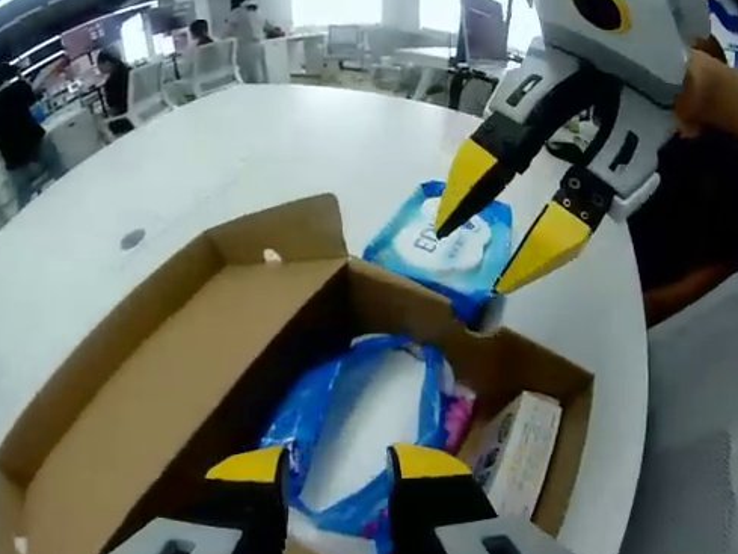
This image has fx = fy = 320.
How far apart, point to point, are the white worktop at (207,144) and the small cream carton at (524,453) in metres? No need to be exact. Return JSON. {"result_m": 0.65}
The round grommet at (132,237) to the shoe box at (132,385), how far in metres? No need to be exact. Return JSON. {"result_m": 0.25}
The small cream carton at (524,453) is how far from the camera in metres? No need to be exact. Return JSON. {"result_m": 0.13}
